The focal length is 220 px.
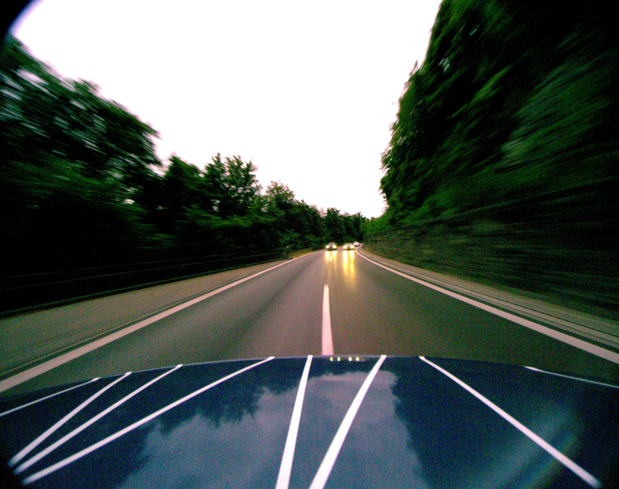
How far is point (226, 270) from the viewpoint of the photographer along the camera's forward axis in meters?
16.8

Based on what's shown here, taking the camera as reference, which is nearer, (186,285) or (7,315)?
(7,315)

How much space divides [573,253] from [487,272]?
2.44 m

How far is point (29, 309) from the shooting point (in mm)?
7660

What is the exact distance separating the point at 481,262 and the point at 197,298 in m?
9.24

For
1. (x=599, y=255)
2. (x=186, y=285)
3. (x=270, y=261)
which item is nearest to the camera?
(x=599, y=255)

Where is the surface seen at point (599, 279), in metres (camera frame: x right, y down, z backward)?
(5.30, 0.60, -3.99)

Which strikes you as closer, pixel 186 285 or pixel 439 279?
pixel 439 279

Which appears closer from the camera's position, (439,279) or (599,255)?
(599,255)

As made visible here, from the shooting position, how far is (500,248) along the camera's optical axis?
20.6 feet

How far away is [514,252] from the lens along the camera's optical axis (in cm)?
572

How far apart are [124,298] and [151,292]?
997 mm

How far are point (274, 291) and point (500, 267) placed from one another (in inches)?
275

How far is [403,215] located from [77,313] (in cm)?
3224

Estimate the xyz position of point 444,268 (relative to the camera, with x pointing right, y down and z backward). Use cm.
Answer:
(567, 89, -922)

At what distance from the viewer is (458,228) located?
826 cm

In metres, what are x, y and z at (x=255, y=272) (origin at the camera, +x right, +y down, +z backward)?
(-3.41, 1.59, -13.41)

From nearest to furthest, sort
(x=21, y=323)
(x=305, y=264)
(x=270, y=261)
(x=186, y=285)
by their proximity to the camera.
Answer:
(x=21, y=323), (x=186, y=285), (x=305, y=264), (x=270, y=261)

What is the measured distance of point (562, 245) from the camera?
463cm

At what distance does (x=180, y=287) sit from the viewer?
10.5 m

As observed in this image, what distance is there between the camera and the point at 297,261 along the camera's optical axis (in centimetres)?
2038

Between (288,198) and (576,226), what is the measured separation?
177 ft

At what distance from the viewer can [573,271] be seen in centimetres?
439
